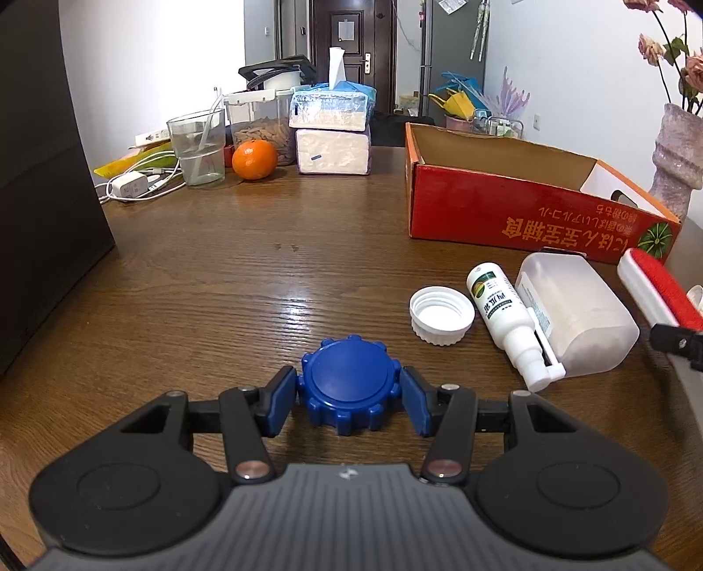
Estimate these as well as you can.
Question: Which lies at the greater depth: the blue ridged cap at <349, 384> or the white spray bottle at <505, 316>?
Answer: the white spray bottle

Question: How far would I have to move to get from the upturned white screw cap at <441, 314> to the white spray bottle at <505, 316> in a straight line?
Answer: 40 mm

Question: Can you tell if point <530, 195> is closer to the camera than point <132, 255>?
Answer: yes

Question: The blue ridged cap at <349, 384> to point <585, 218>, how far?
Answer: 269 mm

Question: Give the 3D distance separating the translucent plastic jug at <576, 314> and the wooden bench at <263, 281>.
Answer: 218 mm

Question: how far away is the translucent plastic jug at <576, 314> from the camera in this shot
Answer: 158 mm

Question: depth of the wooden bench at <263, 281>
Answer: 248 mm

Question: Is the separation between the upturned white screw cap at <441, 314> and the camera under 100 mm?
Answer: no

